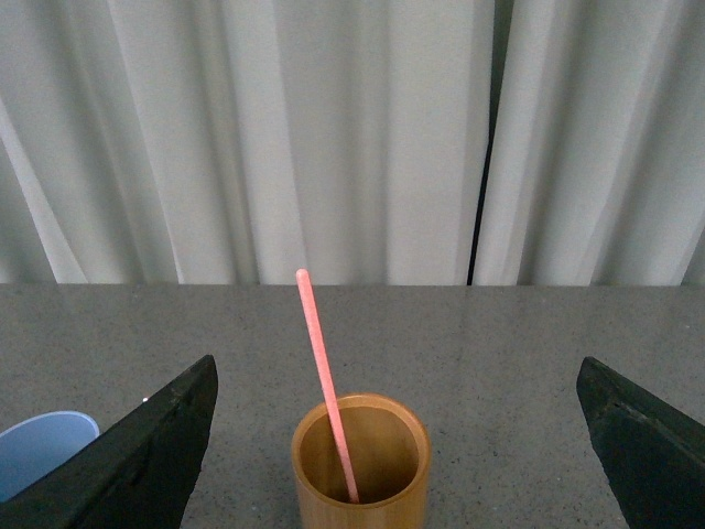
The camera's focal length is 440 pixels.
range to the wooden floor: not visible
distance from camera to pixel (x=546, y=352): 52 cm
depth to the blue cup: 30 cm
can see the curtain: yes
